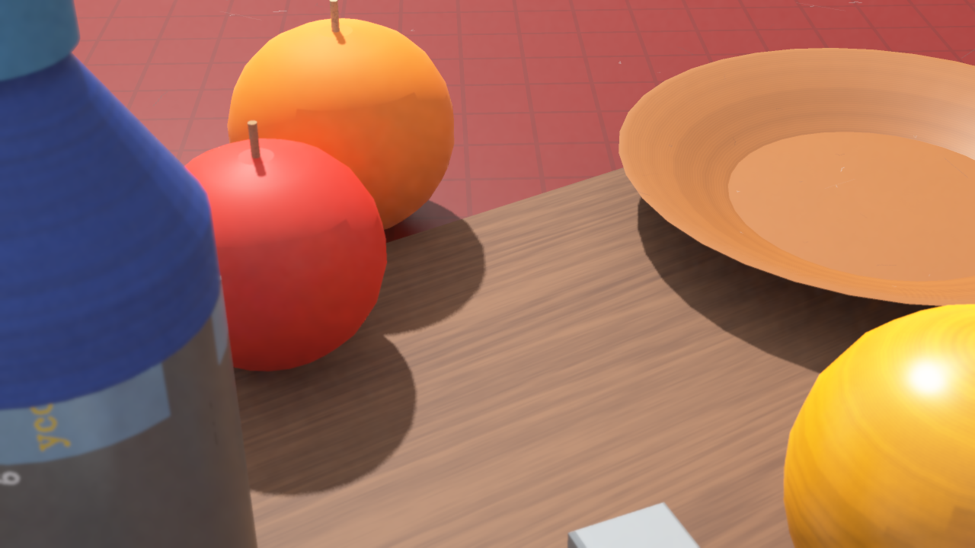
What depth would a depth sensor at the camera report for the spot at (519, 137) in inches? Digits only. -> 19.5
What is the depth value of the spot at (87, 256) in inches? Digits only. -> 8.1
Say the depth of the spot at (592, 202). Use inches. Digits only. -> 17.8
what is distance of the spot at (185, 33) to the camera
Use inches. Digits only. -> 22.9
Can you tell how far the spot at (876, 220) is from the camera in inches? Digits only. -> 17.1
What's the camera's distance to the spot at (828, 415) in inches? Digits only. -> 10.4
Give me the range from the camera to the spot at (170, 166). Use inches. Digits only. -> 8.9
